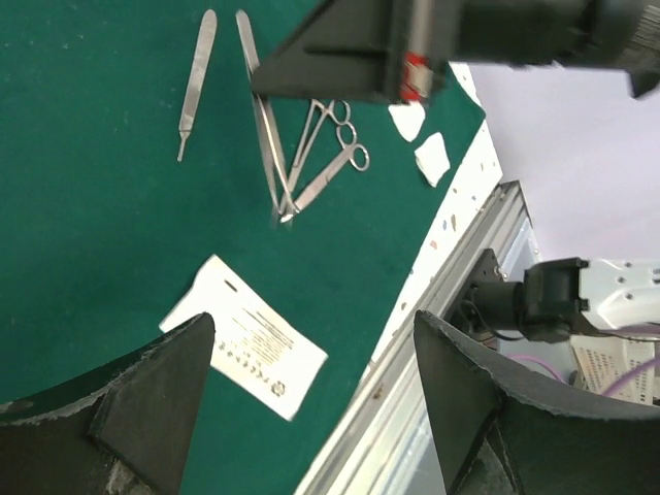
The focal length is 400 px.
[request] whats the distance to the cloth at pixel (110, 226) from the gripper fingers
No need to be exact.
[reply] 15 cm
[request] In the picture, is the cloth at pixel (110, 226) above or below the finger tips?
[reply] above
